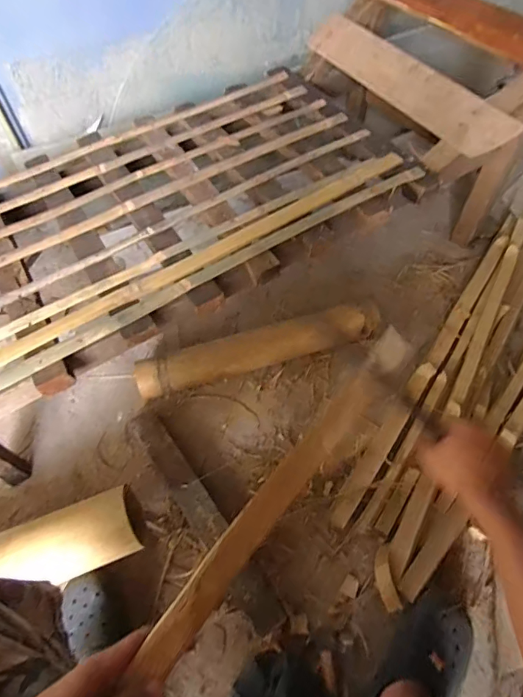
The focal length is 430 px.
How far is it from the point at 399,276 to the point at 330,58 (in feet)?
1.981

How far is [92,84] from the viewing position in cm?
126.3

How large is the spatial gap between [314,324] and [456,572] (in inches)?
23.39

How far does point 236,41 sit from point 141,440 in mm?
1199

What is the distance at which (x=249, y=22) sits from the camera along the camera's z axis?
1.284 metres

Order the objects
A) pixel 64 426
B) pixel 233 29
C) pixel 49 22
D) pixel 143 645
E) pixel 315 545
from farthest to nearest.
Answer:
1. pixel 233 29
2. pixel 49 22
3. pixel 64 426
4. pixel 315 545
5. pixel 143 645

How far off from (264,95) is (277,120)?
11.4cm

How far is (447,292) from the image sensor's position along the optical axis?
115.7cm

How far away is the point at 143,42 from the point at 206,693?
1.563 meters

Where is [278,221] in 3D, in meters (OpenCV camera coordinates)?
(0.035, -0.255, 0.862)

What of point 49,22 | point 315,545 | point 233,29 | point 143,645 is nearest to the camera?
point 143,645

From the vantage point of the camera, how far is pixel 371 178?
0.913m

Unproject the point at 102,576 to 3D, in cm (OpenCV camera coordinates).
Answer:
(-29.5, 42.4, 80.0)

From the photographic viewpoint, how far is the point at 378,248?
1258 millimetres

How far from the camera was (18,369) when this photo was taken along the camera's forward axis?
0.730 m

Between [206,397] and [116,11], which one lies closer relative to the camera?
[206,397]

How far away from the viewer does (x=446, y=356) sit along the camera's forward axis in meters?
1.026

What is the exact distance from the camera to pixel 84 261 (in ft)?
2.782

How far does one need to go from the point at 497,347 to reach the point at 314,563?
2.161 feet

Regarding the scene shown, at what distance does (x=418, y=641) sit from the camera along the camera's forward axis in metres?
0.699

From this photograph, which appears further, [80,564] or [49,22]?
[49,22]

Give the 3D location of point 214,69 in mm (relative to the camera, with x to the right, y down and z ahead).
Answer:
(-145, -856, 1320)
